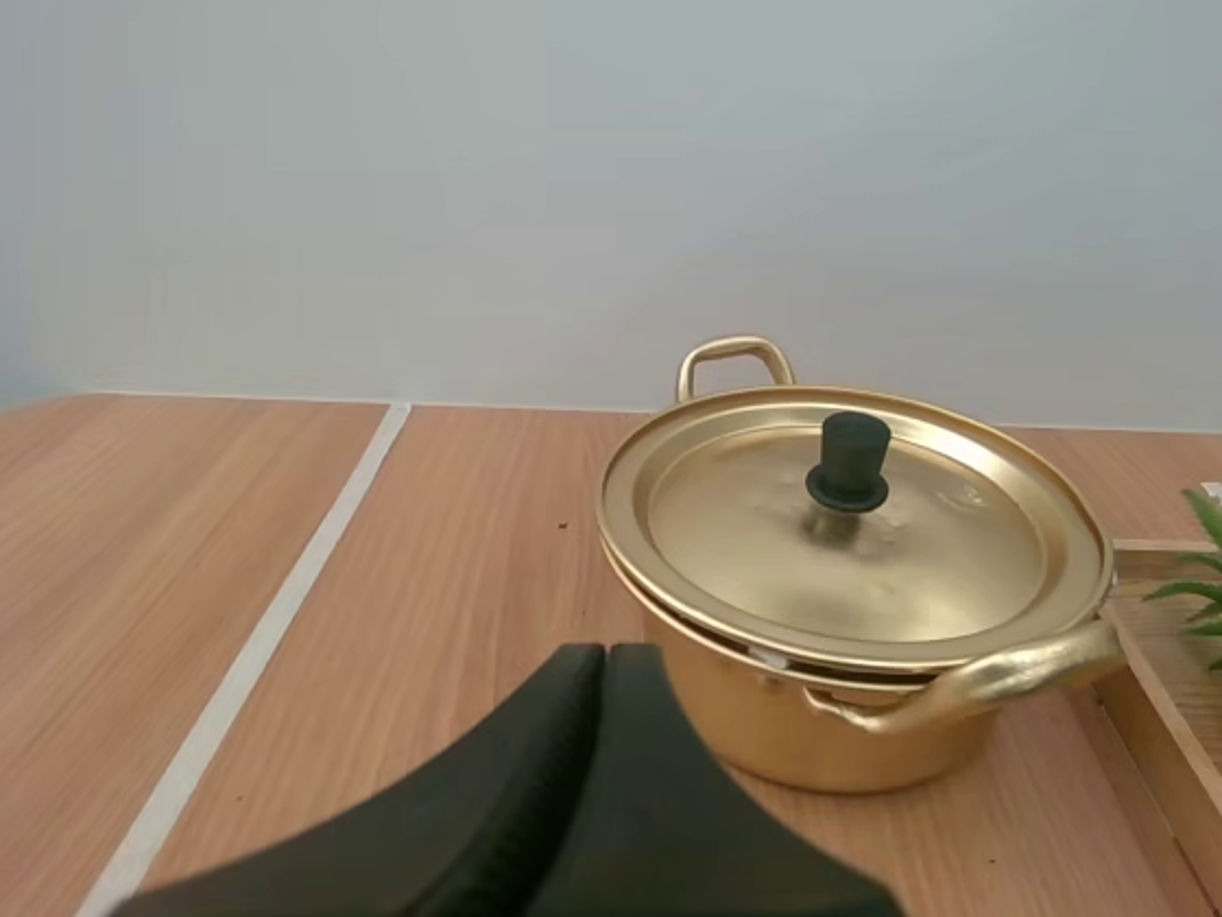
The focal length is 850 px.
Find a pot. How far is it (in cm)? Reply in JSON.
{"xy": [856, 570], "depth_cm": 25.5}
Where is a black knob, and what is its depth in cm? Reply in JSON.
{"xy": [847, 483], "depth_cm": 27.8}
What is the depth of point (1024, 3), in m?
0.39
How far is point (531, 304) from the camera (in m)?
0.46
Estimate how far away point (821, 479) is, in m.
0.29
